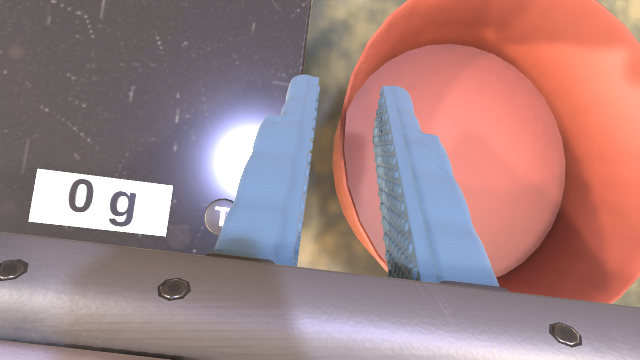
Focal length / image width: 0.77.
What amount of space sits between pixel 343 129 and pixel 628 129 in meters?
0.153

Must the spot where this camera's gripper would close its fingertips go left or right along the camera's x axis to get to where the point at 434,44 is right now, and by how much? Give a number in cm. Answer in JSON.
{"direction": "right", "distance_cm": 5.3}

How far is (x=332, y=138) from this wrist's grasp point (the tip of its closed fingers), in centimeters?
6.3

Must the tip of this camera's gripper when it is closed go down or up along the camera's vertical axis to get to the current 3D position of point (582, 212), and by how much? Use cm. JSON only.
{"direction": "down", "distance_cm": 4.8}

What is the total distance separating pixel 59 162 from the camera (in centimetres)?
22.7

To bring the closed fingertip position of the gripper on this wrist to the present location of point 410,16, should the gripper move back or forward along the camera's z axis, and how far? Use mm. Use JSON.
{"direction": "forward", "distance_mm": 22}

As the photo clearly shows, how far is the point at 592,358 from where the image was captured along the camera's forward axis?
70mm

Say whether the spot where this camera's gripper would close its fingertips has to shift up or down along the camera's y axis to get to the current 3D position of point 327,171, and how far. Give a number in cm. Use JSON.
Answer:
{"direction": "down", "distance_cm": 2.5}

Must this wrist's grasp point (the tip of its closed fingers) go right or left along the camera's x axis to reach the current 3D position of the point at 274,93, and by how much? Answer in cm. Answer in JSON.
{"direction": "left", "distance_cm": 3.4}

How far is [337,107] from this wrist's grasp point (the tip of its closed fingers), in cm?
6.5

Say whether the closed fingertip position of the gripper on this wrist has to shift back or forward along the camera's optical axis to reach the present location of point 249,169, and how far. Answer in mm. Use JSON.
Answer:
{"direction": "back", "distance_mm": 79}

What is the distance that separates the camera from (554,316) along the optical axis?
0.077 metres

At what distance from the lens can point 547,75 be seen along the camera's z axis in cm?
27.7

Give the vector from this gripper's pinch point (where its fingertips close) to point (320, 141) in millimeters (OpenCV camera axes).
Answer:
(-11, 9, 61)

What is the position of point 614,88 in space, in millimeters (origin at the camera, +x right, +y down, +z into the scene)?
(148, -46, 249)

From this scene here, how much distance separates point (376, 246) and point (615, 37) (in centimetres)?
15.3

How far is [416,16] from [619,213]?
141mm

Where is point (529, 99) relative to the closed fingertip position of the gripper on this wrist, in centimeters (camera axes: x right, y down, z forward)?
(11.0, -1.7, 8.2)

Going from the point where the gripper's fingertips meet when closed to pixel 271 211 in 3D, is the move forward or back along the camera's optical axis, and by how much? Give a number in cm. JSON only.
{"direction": "back", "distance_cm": 9.4}

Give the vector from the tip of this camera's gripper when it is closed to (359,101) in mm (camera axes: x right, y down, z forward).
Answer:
(10, -13, 64)
